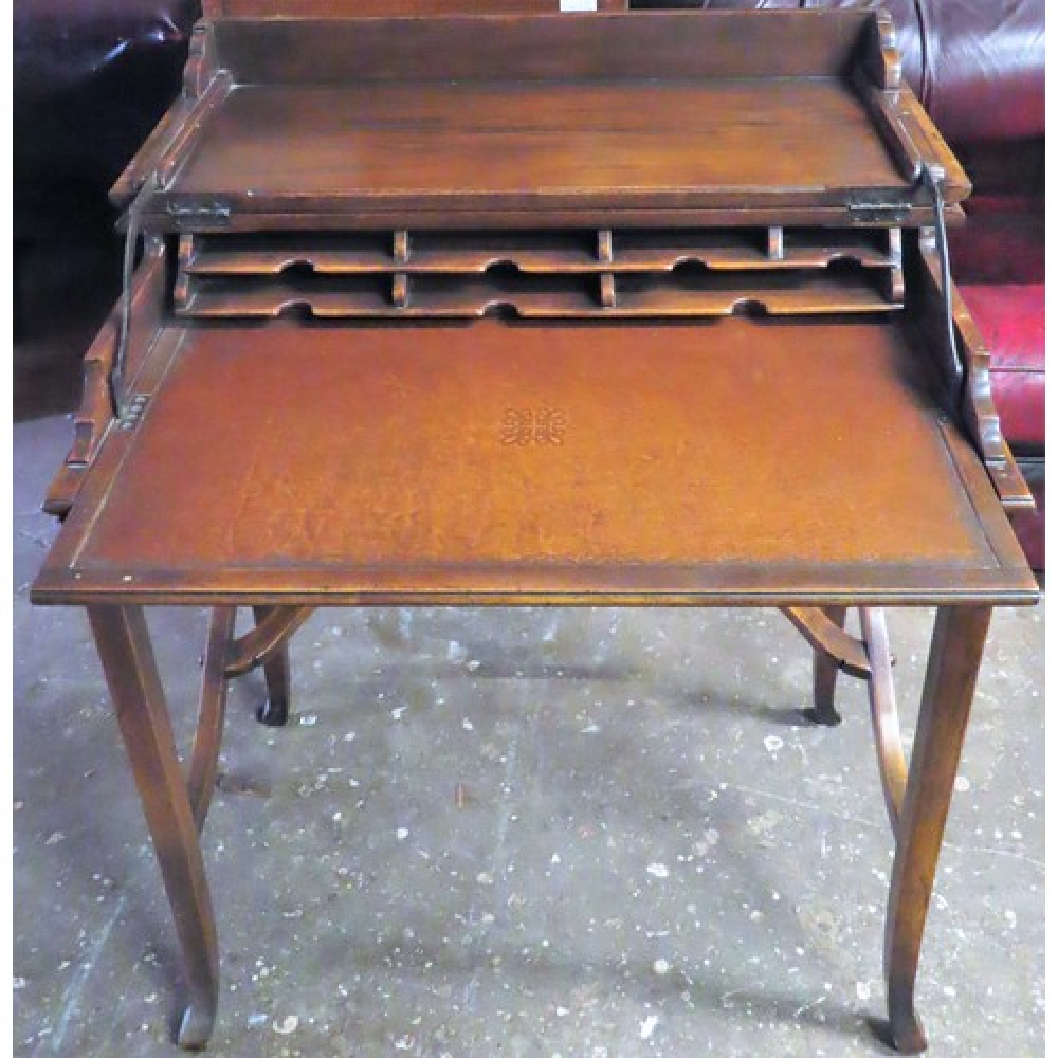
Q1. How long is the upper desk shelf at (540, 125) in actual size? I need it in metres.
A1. 0.81 m

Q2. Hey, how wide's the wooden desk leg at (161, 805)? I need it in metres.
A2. 0.04 m

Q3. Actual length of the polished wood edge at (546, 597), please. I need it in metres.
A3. 0.84 m

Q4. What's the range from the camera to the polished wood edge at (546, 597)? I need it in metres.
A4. 1.38 m

